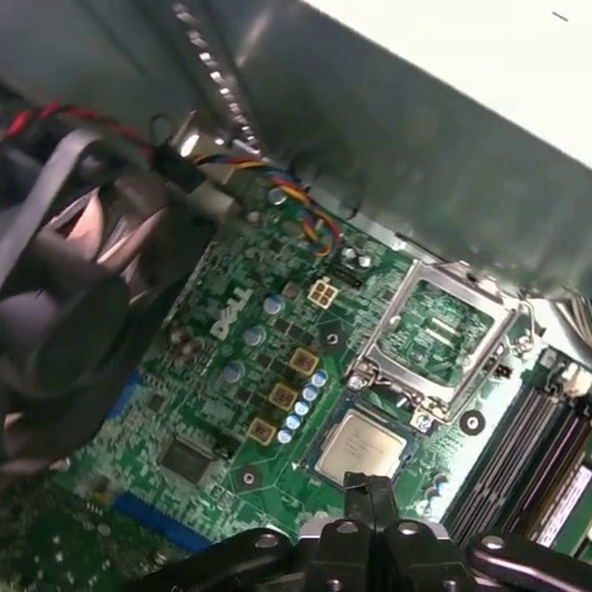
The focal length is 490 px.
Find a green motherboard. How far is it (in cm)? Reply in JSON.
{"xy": [227, 407], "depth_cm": 22.5}
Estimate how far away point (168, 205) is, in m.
0.144
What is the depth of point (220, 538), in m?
0.224
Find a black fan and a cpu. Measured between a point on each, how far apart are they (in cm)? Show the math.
Black fan: pixel (57, 308), depth ~ 11.3 cm
Cpu: pixel (361, 445), depth ~ 21.9 cm
Offset across the image ~ 9.9 cm
Depth offset = 21.9 - 11.3 = 10.6 cm
Distance = sqrt(offset across the image**2 + depth offset**2) = sqrt(9.9**2 + 10.6**2) = 14.5 cm
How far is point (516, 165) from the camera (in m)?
0.098
